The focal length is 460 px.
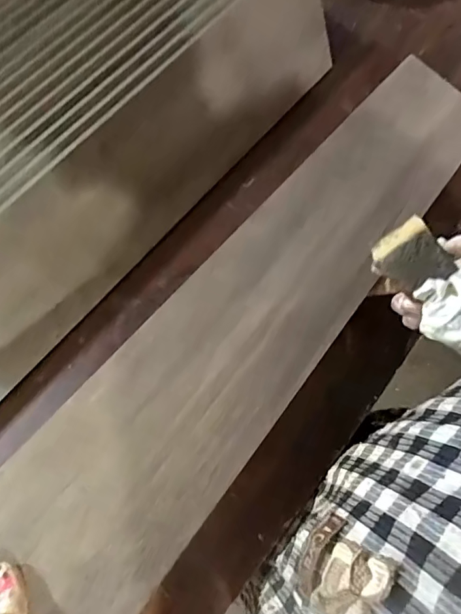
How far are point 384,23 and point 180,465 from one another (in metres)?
0.684

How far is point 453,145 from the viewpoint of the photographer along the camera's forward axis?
59.3cm

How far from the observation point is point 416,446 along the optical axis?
0.264 meters

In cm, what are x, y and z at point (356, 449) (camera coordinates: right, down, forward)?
(9.1, 10.8, 32.8)

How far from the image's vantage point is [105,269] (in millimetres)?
506

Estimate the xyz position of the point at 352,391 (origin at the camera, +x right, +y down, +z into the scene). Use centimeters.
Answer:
(13.3, 9.9, 50.4)

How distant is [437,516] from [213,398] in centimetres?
19.5

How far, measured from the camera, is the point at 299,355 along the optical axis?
1.338 feet

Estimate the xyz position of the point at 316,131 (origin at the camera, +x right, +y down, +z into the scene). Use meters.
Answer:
(0.108, -0.217, 0.641)

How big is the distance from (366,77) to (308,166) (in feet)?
0.860

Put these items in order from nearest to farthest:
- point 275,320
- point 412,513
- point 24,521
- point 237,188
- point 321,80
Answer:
point 412,513
point 24,521
point 275,320
point 237,188
point 321,80

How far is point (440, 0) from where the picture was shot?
756mm

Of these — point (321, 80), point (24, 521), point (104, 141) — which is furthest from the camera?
point (321, 80)

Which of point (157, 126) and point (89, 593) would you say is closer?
point (89, 593)

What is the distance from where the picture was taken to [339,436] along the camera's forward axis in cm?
49.5

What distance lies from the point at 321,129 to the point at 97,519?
21.57 inches

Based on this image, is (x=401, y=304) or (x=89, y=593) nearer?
(x=89, y=593)

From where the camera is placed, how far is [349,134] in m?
0.545

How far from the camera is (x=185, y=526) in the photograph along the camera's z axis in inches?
12.26

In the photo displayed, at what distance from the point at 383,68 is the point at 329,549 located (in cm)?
65.1

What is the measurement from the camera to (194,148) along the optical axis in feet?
1.856

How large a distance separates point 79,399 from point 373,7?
685mm

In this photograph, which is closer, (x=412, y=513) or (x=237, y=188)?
(x=412, y=513)
